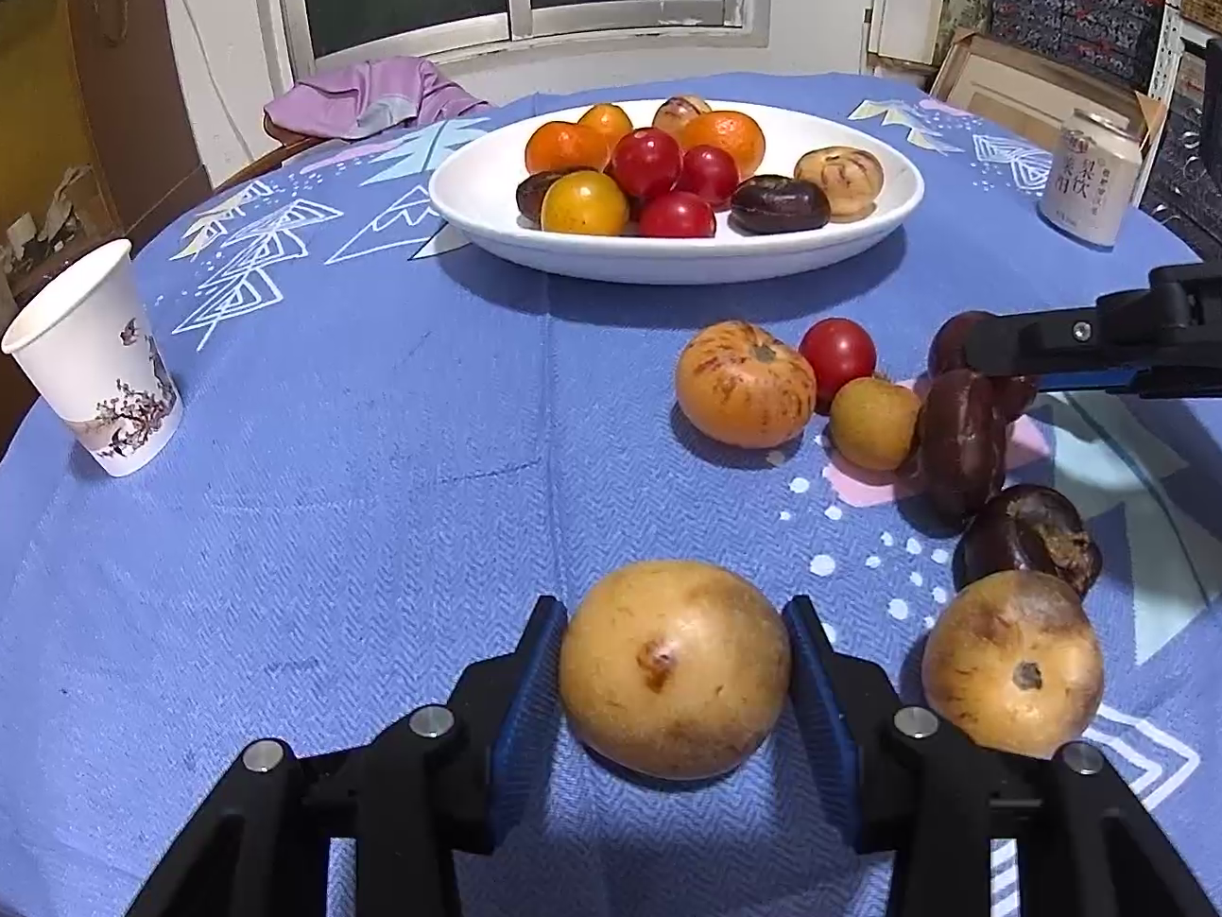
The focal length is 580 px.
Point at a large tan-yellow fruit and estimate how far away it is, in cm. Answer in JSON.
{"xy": [672, 654], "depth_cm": 9.4}
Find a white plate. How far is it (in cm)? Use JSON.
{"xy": [473, 189], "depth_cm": 27.4}
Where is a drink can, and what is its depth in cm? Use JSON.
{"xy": [1097, 159], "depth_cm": 26.3}
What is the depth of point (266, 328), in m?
0.231
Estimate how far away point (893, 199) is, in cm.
25.9
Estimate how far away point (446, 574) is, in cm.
14.6
